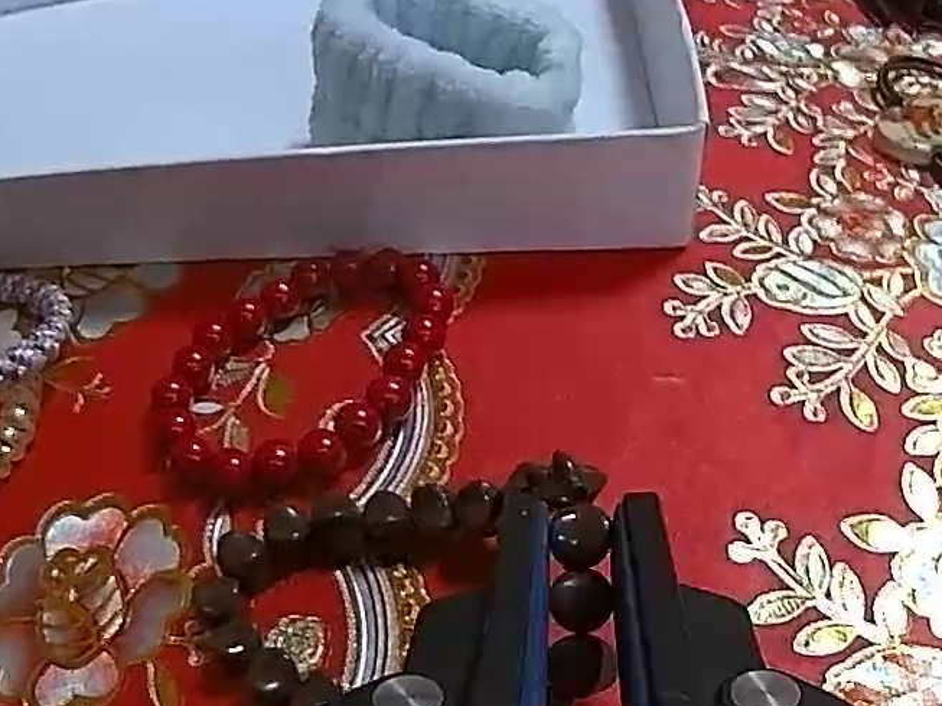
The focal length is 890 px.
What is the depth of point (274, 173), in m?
0.195
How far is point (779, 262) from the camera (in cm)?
21.5
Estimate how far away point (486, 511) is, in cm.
15.4
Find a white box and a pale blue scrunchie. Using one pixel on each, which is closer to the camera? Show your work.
White box: pixel (107, 96), depth ≈ 28.6 cm
Pale blue scrunchie: pixel (411, 55), depth ≈ 19.5 cm
Depths: 19.5 < 28.6
Answer: pale blue scrunchie
